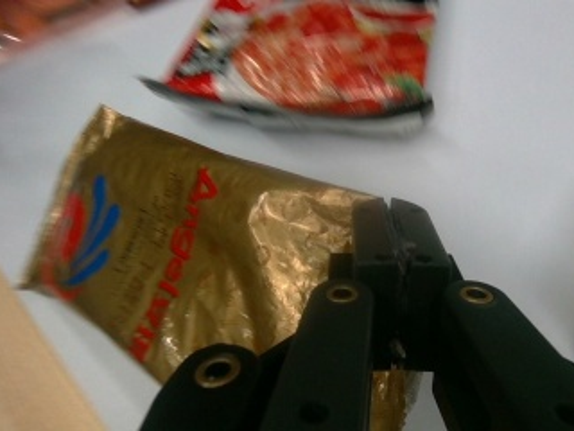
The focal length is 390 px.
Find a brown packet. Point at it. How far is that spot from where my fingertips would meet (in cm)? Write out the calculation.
Where the fingertips would meet: pixel (377, 237), depth ≈ 11.2 cm
Brown packet: pixel (191, 237), depth ≈ 12.3 cm
Forward = object depth - fingertip depth = 12.3 - 11.2 = 1.1 cm
Right of the fingertips ≈ -5.8 cm
Down from the fingertips ≈ 0.1 cm
Distance = sqrt(forward^2 + right^2 + down^2) = sqrt(1.1^2 + (-5.8)^2 + 0.1^2) = 5.9 cm
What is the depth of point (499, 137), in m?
0.22
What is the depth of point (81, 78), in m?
0.26
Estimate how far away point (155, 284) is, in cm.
12.6
